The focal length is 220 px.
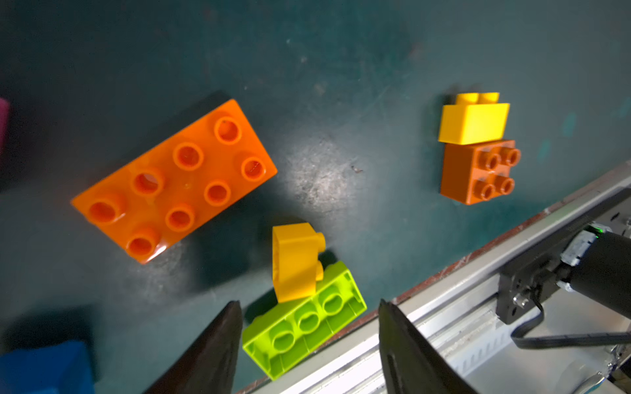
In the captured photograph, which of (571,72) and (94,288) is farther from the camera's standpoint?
(571,72)

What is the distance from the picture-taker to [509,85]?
132 millimetres

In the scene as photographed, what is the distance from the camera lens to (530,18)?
0.122 meters

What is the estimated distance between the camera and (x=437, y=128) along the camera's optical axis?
12.3cm

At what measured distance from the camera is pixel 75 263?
83 millimetres

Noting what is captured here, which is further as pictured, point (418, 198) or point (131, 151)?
point (418, 198)

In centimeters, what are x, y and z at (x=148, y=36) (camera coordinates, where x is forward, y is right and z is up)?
(7.1, -5.3, 4.7)

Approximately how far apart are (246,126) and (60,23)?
0.058 m

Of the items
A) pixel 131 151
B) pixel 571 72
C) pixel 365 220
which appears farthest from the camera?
pixel 571 72

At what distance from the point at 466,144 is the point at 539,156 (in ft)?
0.304

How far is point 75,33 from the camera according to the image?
66mm

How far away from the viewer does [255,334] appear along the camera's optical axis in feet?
0.345

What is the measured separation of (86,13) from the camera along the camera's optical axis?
0.065 m

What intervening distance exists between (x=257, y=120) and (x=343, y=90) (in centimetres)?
4.0

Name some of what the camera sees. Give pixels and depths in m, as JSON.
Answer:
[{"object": "lime oblong brick", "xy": [304, 320], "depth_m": 0.116}]

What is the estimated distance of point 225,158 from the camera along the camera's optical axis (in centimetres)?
8.1

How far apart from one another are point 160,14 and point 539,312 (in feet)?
1.183

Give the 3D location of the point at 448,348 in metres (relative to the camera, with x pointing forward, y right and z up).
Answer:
(0.197, 0.122, -0.132)
